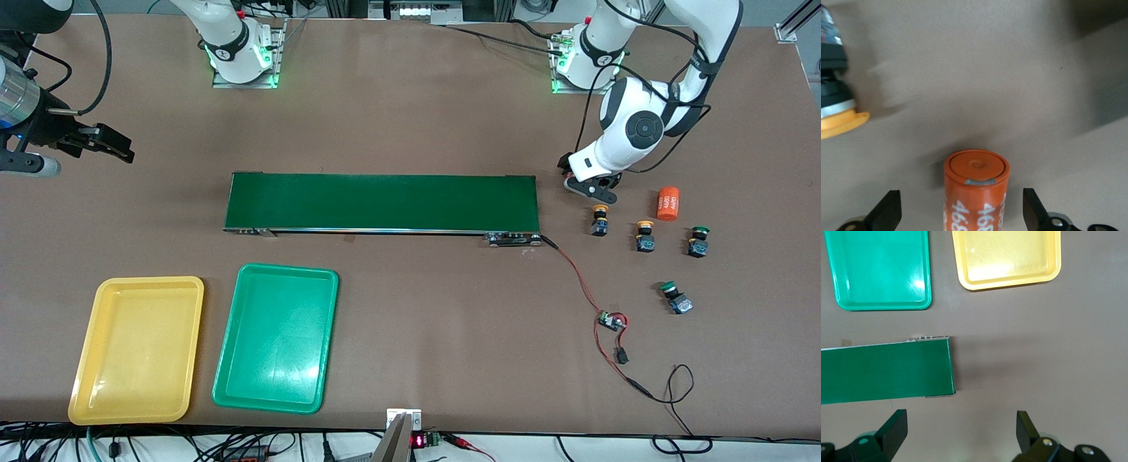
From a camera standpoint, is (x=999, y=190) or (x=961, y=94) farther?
(x=961, y=94)

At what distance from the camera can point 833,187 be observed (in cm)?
17.0

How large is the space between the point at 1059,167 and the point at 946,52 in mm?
130

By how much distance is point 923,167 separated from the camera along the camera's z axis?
16.8 cm

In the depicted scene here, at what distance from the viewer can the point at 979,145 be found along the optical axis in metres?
0.165

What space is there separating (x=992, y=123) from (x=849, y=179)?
12.5cm

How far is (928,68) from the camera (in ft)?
0.480

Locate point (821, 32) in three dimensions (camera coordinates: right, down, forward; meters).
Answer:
(-0.090, -0.049, 0.123)

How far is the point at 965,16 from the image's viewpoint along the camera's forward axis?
0.451 ft

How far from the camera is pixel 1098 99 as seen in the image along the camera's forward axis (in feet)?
0.515

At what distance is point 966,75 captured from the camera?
5.86 inches

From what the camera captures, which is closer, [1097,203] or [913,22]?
[913,22]

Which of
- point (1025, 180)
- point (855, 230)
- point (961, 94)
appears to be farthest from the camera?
point (1025, 180)

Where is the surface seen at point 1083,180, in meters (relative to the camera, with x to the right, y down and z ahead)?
(0.095, 0.056, 0.179)

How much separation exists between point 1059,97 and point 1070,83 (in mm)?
13

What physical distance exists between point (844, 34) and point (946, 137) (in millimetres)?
98

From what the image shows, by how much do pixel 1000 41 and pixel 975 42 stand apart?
0.056ft

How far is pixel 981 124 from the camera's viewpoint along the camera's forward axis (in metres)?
0.160

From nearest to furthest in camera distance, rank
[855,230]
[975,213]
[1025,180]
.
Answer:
1. [855,230]
2. [975,213]
3. [1025,180]

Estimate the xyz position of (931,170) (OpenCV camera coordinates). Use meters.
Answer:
(-0.035, 0.044, 0.169)

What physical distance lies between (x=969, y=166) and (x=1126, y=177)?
0.143m

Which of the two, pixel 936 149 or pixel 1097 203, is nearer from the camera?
pixel 936 149

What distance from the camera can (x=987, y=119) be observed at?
0.159 metres
